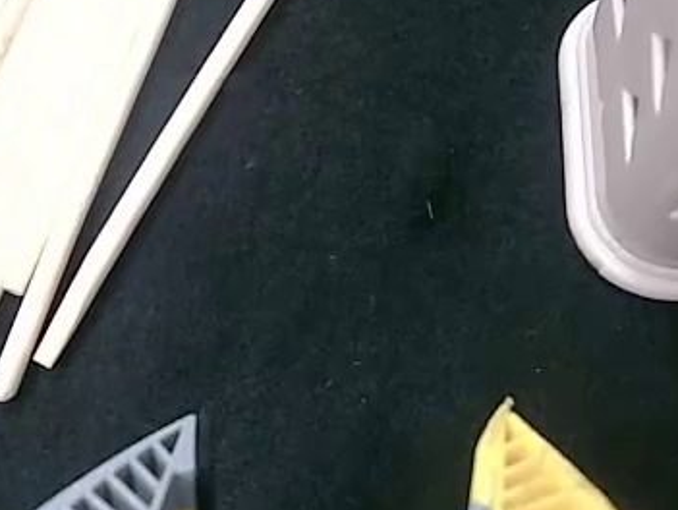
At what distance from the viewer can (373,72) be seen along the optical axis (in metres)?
0.201

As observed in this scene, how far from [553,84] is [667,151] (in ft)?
0.177

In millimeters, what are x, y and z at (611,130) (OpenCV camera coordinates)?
(51, -23, 175)

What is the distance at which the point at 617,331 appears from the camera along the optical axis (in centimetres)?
17.8

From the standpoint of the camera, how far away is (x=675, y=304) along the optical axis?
180 millimetres

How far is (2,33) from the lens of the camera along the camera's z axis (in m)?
0.204

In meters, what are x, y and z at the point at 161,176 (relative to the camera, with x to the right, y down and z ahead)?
(-0.039, -0.017, 0.190)

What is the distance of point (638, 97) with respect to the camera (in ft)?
0.528

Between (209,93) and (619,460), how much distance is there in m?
0.114

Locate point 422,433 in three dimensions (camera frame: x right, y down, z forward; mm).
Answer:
(16, 34, 169)

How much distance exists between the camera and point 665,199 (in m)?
0.158

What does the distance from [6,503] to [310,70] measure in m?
0.113

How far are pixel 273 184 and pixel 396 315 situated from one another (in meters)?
0.040

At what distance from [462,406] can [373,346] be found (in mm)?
21

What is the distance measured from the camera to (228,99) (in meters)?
0.199

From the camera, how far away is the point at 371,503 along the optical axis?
16.4cm

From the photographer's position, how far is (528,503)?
0.116 metres

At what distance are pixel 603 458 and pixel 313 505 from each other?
0.054 metres
